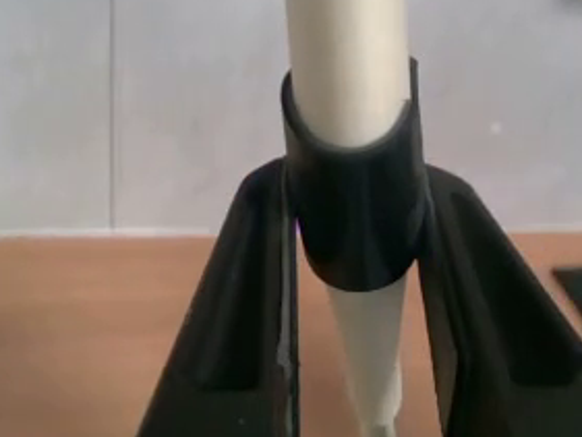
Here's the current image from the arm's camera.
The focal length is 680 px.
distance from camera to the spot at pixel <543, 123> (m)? 0.747 m
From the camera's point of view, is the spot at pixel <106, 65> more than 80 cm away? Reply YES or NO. NO
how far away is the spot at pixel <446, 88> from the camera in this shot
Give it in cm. 69.6 cm
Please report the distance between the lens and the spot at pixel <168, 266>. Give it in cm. 71.8 cm
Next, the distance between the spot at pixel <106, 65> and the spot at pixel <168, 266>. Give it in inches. 8.5 in
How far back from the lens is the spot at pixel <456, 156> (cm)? 75.5 cm
